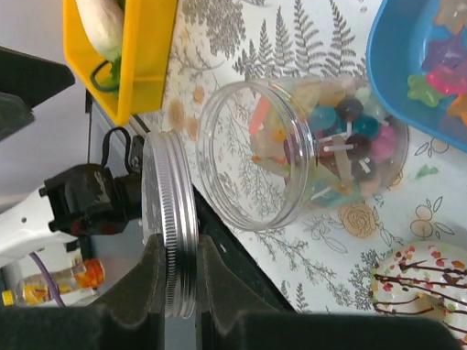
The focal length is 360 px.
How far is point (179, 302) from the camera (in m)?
0.128
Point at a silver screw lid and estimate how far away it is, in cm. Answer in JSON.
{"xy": [168, 203], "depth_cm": 12.9}
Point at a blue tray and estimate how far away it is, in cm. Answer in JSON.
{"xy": [404, 27], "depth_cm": 18.5}
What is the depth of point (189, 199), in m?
0.131
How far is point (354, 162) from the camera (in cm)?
20.1
